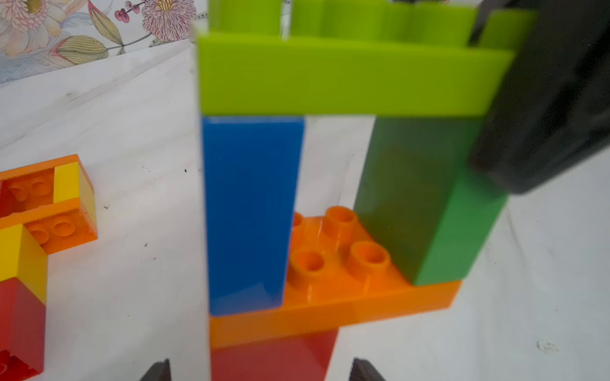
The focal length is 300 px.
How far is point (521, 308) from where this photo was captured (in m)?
0.20

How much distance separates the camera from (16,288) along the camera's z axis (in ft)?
0.43

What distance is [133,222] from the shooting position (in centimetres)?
20.7

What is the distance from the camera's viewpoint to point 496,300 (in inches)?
7.97

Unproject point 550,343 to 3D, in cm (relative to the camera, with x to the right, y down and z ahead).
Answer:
(13.6, 8.2, 18.7)

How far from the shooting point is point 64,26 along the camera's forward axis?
1.242 ft

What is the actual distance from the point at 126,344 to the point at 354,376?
5.08 inches

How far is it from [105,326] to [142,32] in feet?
1.47

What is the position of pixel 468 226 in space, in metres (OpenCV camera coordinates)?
(0.032, 0.007, 0.065)

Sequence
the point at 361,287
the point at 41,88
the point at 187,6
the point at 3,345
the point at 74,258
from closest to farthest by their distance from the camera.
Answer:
the point at 361,287 < the point at 3,345 < the point at 74,258 < the point at 41,88 < the point at 187,6

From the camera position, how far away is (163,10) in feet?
1.51

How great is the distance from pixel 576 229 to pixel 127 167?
0.36 meters

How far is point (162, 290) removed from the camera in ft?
0.57

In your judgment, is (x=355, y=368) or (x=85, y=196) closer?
(x=355, y=368)

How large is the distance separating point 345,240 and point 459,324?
5.86 inches

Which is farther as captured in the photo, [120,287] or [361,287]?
[120,287]

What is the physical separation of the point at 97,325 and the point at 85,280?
32 mm

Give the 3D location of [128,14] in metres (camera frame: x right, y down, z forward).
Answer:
(-0.264, -0.245, 0.428)

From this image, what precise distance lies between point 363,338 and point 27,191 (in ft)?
0.82

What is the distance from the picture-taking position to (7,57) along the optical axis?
348 mm

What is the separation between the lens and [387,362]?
16.4cm

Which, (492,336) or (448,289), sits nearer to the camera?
(448,289)

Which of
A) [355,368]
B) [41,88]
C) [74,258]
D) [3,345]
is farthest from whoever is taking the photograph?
[41,88]
